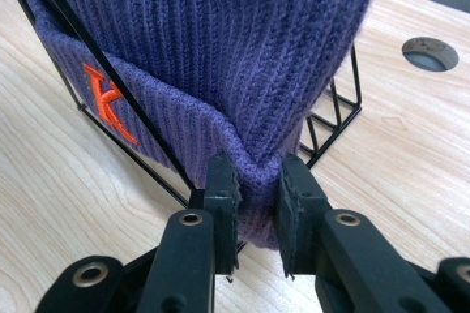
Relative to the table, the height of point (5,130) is 0.000 m.
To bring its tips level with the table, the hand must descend 0.089 m.
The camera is 0.190 m above the table.
